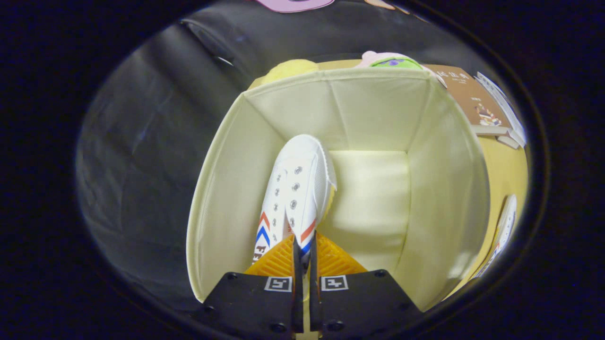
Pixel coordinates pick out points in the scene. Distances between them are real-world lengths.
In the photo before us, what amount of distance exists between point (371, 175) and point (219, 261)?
22.2 cm

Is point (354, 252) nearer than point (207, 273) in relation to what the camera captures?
No

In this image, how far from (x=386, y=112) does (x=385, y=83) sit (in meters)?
0.041

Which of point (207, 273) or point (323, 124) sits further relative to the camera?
point (323, 124)

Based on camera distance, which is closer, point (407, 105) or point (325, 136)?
point (407, 105)

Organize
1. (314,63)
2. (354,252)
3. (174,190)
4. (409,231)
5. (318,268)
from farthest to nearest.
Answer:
(174,190) → (314,63) → (354,252) → (409,231) → (318,268)

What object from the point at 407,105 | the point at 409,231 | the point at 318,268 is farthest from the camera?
the point at 409,231

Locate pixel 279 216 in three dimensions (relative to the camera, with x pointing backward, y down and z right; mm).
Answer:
(-138, 43, -25)

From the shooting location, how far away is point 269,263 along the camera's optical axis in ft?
0.291

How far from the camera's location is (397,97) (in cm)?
10.2

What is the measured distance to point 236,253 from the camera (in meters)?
0.131

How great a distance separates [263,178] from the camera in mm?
178

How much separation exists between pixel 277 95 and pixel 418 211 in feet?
0.698

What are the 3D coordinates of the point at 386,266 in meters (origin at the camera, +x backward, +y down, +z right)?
(-0.169, 0.152, 0.118)

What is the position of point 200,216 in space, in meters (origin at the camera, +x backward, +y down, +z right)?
(-0.098, 0.037, -0.083)

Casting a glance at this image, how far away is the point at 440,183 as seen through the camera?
97 mm

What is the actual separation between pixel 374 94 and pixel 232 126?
0.132 metres

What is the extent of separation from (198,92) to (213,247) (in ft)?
2.393

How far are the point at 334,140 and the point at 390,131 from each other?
7.8cm

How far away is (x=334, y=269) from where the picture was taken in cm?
8.2

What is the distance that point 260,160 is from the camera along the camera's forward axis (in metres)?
0.171

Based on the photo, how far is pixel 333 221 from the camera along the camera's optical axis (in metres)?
0.220

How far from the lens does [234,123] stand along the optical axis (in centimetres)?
12.7
